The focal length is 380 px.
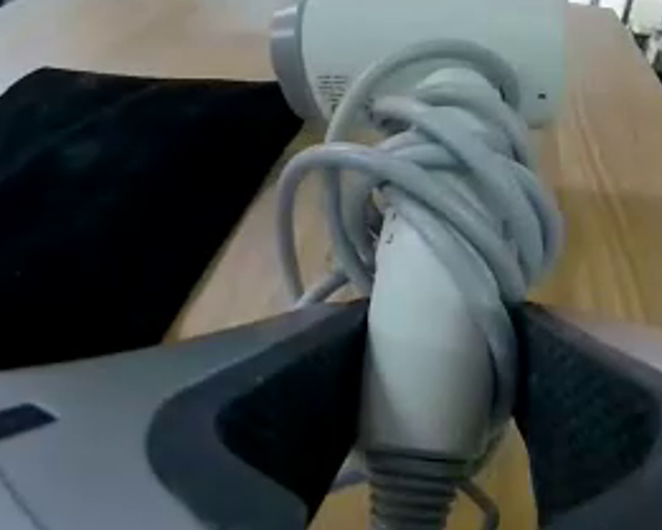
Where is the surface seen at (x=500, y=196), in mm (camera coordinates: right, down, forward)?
(42, -16, 90)

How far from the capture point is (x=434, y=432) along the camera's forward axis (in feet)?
0.330

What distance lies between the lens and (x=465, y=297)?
0.094m

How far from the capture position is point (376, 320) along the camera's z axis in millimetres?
103

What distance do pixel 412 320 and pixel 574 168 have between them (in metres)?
0.153

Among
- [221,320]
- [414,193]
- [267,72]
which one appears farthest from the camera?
[267,72]

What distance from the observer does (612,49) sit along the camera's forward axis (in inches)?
9.40

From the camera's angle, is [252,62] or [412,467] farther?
[252,62]

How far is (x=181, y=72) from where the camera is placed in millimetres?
320

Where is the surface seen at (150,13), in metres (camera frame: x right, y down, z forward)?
(-0.264, -0.307, 0.442)

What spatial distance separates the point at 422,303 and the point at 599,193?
0.465 ft

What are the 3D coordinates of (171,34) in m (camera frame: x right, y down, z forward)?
(-0.194, -0.238, 0.380)

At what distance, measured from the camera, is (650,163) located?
0.168 metres

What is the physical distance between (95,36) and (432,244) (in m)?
0.554

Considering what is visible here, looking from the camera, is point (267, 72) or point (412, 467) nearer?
point (412, 467)

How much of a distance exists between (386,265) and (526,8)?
97mm

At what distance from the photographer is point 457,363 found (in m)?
0.096

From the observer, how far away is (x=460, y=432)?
0.100 meters

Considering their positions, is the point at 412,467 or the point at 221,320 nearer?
the point at 412,467

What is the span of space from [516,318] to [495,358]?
0.012 metres

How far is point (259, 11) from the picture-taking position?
379 mm

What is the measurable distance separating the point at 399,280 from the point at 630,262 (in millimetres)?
124

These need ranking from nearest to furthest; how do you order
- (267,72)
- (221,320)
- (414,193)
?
(414,193) → (221,320) → (267,72)
